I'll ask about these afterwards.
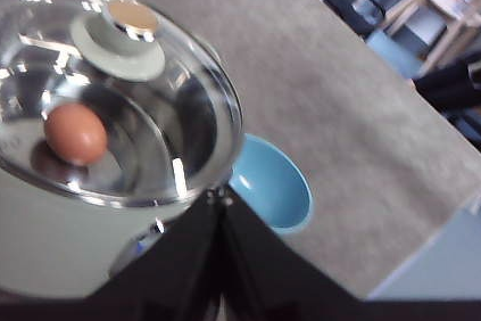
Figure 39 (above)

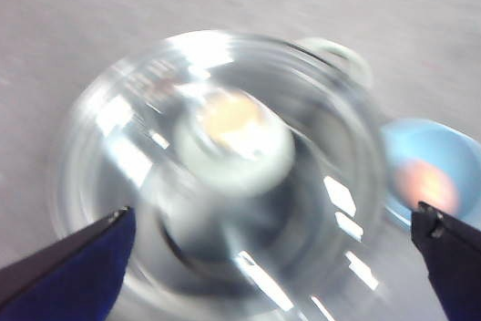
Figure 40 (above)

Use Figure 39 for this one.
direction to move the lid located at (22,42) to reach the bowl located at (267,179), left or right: right
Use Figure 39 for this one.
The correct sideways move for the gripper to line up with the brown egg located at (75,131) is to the left.
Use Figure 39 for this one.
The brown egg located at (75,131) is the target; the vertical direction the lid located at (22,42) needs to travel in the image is down.
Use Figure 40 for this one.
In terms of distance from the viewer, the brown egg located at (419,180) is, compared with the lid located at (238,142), farther.
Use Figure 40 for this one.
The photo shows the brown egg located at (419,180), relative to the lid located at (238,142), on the right.
